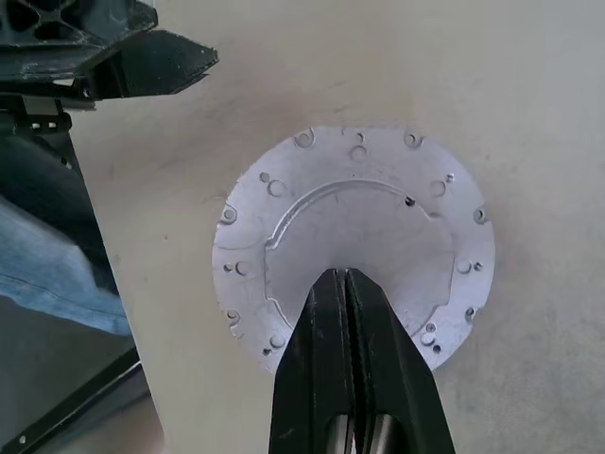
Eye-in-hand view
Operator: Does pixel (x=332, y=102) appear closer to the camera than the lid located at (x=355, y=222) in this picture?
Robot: no
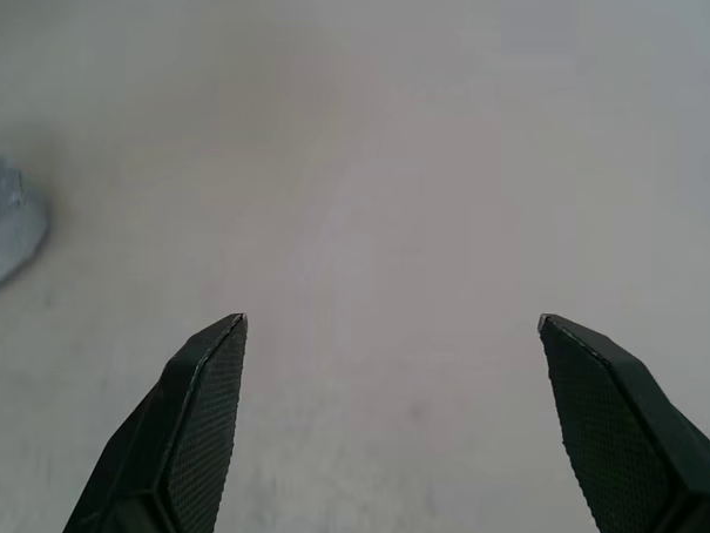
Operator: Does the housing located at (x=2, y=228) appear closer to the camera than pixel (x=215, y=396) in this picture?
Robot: no
